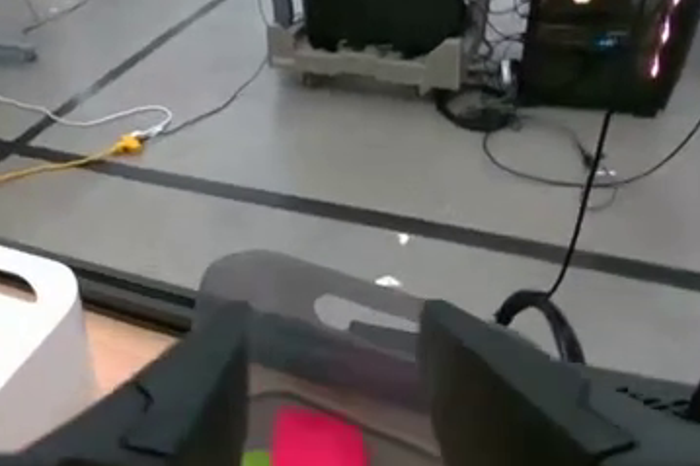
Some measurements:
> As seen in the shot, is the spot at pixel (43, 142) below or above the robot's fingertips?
In the shot, the spot at pixel (43, 142) is above the robot's fingertips.
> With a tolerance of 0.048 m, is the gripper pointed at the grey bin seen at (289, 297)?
No
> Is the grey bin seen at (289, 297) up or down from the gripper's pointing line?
For pointing at the grey bin seen at (289, 297), the required vertical shift in the gripper's frame is down.
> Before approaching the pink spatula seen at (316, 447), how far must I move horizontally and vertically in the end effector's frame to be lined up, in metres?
Shift 0.007 m to the right and 0.119 m down.
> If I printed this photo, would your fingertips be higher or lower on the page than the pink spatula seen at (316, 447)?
In the photo, the fingertips appear higher than the pink spatula seen at (316, 447).
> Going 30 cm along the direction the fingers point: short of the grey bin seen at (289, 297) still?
No
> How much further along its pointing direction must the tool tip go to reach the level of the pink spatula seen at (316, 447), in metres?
0.109 m in the pointing direction.
